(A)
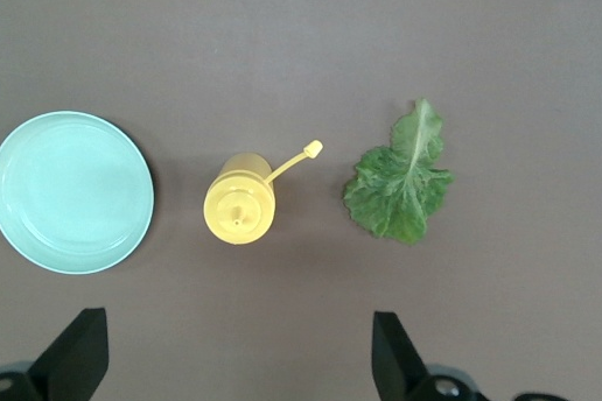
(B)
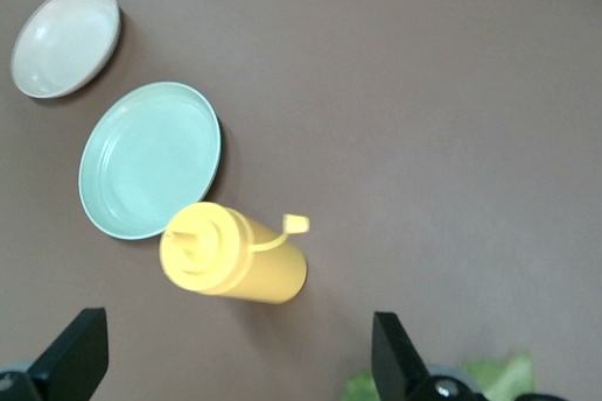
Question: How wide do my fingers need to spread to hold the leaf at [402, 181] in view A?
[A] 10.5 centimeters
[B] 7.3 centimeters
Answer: [A]

